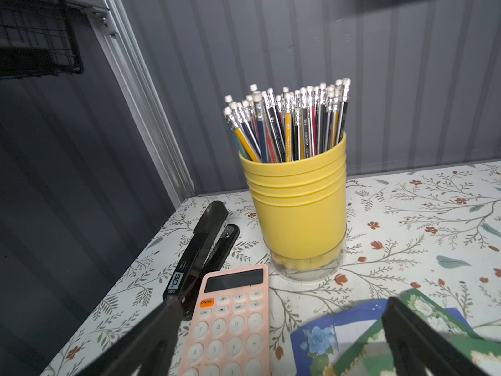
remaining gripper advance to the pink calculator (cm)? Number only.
7.5
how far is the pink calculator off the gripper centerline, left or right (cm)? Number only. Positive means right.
-5.2
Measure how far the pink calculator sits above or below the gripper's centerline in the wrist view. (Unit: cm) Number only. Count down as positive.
13.0
